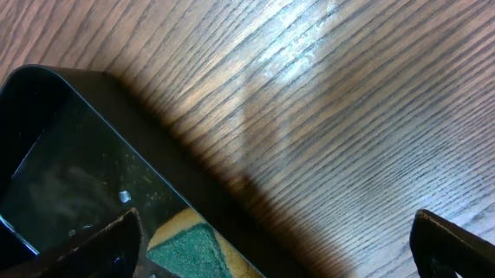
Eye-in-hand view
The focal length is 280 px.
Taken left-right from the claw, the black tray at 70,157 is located 150 mm left.
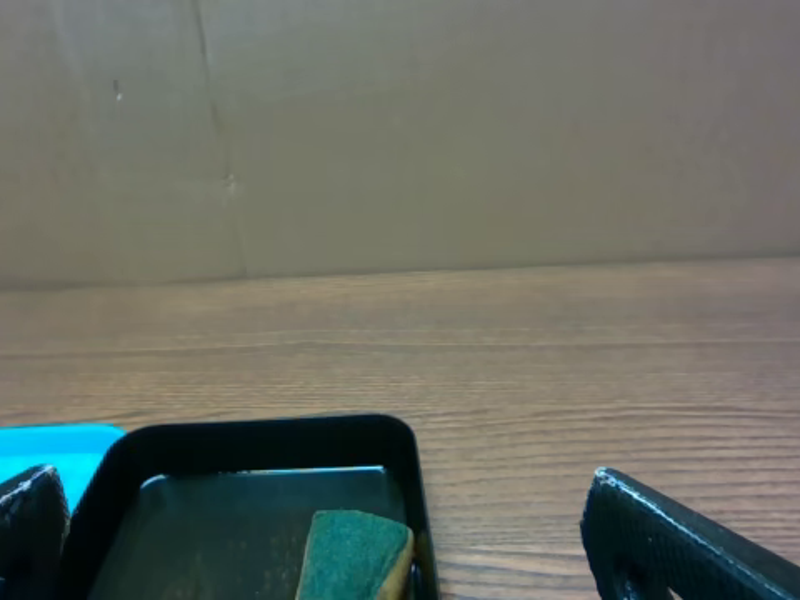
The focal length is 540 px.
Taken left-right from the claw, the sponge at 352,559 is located 14 mm right.
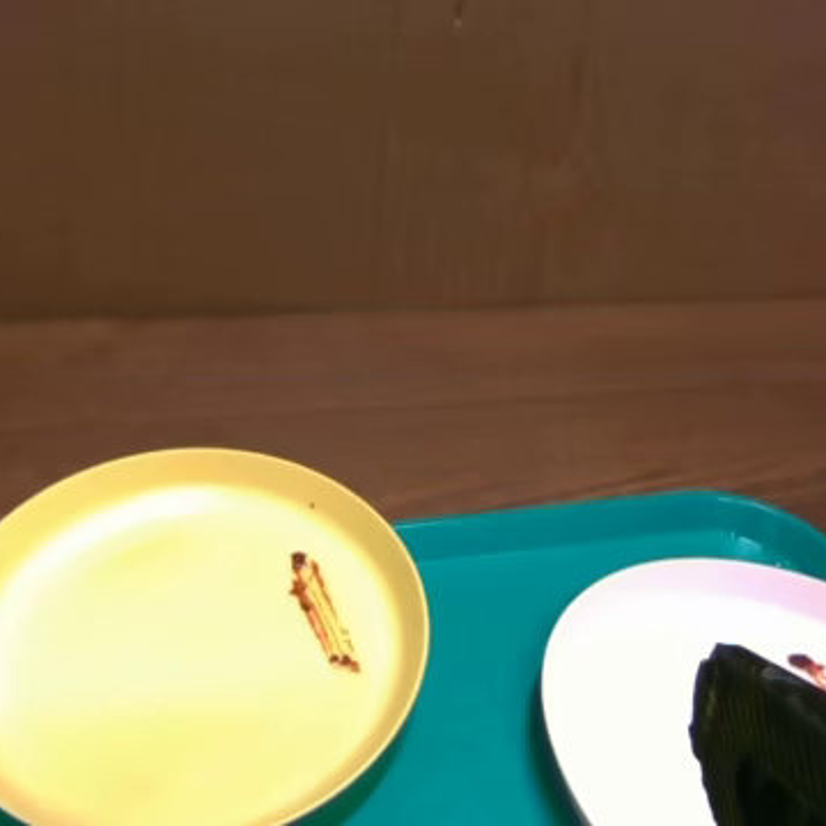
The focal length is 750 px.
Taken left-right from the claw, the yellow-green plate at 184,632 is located 61 mm left.
